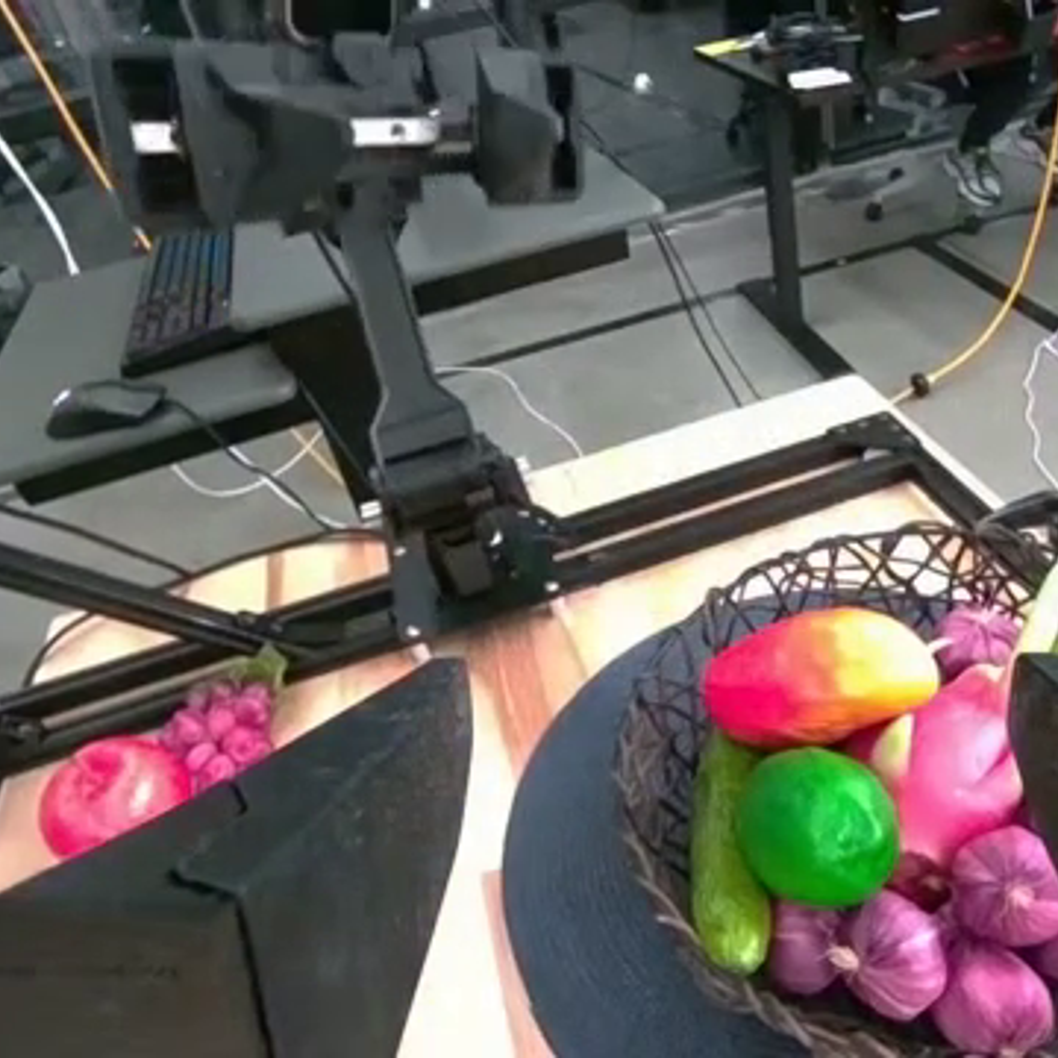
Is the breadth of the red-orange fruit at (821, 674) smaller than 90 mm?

yes

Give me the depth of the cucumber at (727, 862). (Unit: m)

It's about 0.430 m away.

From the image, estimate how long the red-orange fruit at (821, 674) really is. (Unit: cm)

That's around 10.8 cm.

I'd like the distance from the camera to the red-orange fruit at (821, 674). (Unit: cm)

44.4 cm.

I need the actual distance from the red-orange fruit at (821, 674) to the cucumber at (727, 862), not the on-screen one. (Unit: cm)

They're about 9.5 cm apart.

